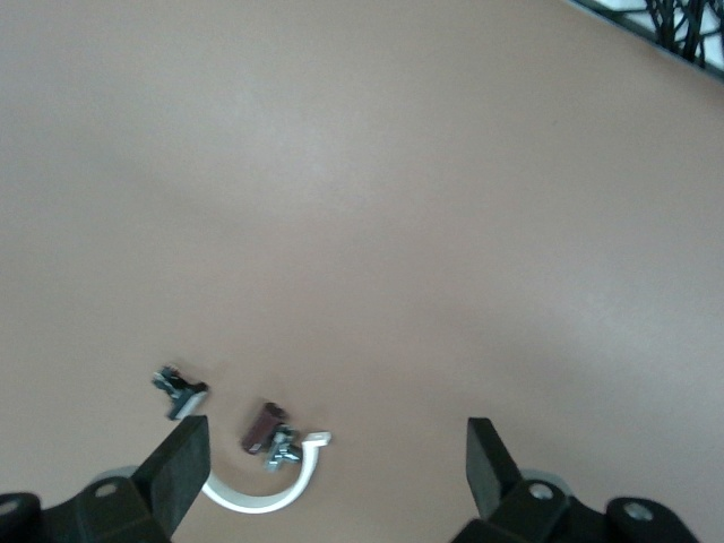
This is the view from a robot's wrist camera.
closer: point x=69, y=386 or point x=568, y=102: point x=568, y=102
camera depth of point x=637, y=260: 20 inches
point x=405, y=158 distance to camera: 20 inches
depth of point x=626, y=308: 20 inches
